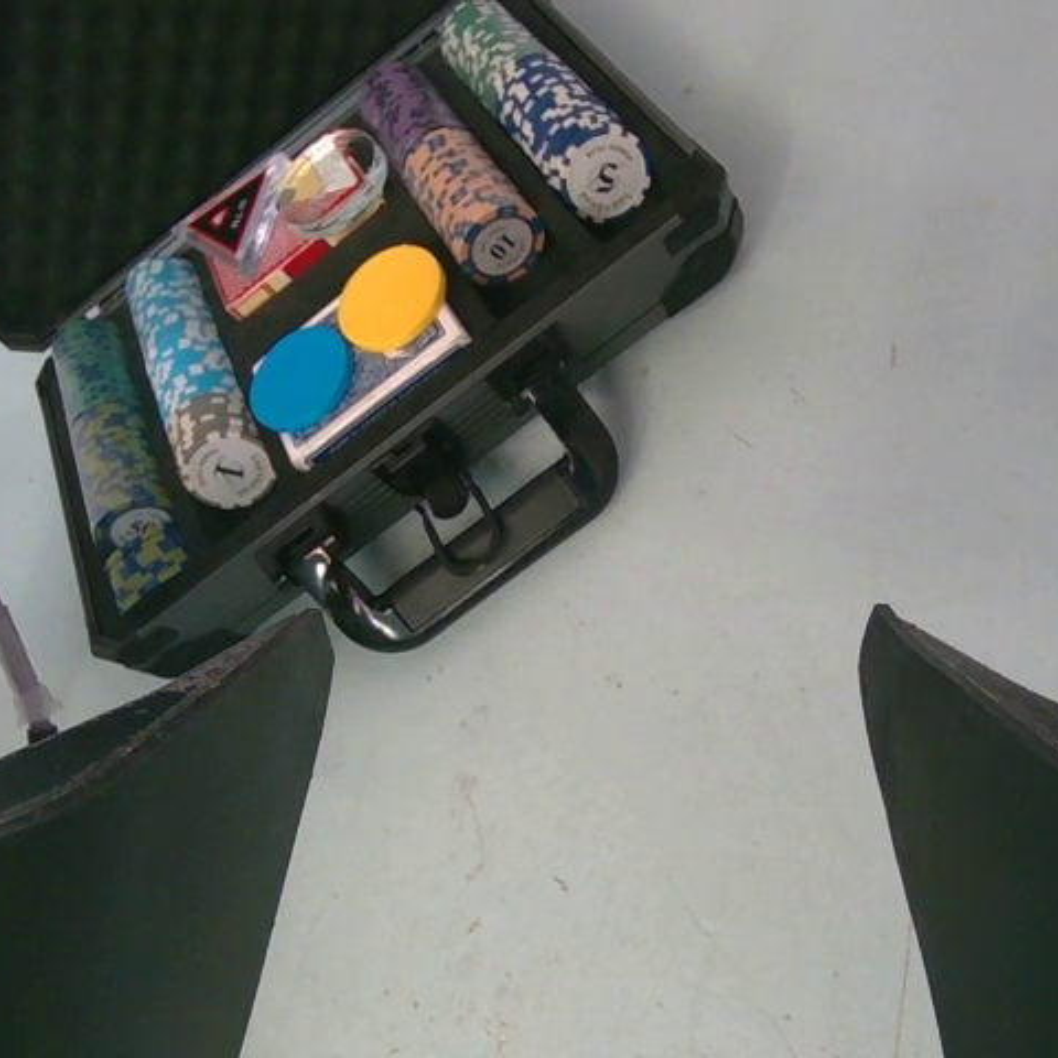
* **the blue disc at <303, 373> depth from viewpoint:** 40.4 centimetres
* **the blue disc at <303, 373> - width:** 5.0 centimetres
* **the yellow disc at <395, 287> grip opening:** 4.9 centimetres
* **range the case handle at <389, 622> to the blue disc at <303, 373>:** 11.3 centimetres
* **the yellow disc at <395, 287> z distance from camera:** 40.2 centimetres
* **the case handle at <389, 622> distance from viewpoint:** 39.0 centimetres
